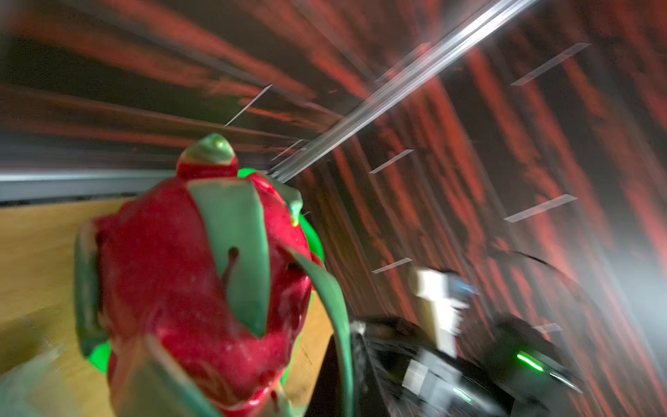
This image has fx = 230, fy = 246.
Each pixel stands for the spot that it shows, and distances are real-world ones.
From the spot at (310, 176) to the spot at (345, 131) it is 0.160 meters.
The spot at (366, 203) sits 0.627 meters from the camera.
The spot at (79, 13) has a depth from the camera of 0.173 meters.
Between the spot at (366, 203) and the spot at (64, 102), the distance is 0.529 meters.
